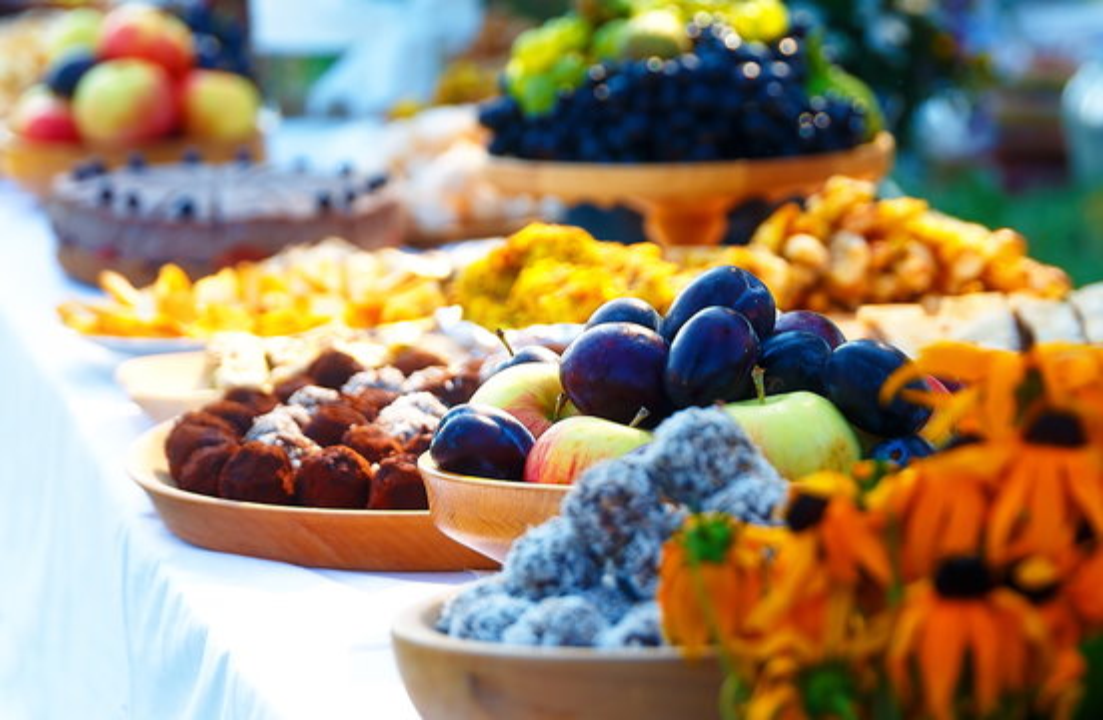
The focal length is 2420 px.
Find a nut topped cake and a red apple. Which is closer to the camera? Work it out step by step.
Nut topped cake: at (210, 213), depth ≈ 199.2 cm
Red apple: at (578, 449), depth ≈ 114.6 cm
Depths: 114.6 < 199.2
Answer: red apple
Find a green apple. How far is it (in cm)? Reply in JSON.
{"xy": [798, 433], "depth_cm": 112.8}
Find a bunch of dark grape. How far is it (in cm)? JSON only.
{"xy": [684, 109], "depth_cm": 199.6}
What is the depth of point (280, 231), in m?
2.000
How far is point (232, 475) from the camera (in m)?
1.284
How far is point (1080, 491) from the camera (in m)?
0.917
